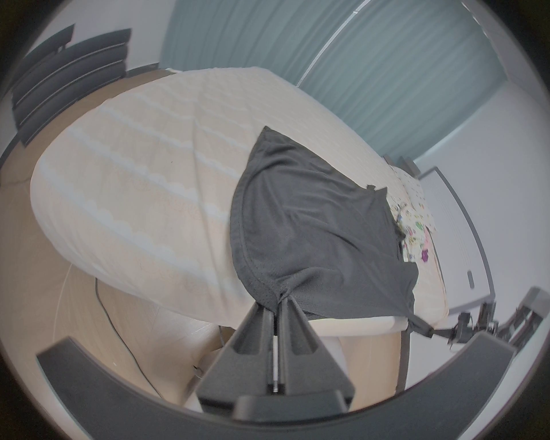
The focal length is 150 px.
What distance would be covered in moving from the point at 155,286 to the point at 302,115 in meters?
0.71

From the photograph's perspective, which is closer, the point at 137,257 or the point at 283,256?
the point at 137,257

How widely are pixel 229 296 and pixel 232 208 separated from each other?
10.9 centimetres

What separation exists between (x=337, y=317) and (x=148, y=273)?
25.7 centimetres

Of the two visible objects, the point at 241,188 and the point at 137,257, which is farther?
the point at 241,188

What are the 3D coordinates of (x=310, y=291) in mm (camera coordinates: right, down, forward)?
(49, 97, 189)

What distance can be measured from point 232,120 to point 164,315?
25.28 inches

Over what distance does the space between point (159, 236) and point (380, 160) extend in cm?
156.6

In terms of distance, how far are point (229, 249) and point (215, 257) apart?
0.02 m

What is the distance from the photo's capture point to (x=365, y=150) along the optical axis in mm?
920

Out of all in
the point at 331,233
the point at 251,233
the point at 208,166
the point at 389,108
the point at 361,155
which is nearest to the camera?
the point at 251,233

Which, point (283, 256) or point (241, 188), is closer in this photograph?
point (283, 256)

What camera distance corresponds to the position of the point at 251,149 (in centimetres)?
27.6

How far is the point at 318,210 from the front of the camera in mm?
271

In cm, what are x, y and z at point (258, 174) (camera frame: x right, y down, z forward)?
(-2.6, -7.6, 24.3)

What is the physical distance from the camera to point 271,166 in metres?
0.26

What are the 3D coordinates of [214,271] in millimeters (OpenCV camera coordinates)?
(-63, 55, 150)

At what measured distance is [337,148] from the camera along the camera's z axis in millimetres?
557

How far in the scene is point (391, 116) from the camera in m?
1.15

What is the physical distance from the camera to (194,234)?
158mm

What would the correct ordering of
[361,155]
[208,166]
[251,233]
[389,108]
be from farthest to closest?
[389,108] > [361,155] > [208,166] > [251,233]

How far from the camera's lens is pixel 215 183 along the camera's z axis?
0.20 m

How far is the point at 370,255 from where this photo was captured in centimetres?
30.5
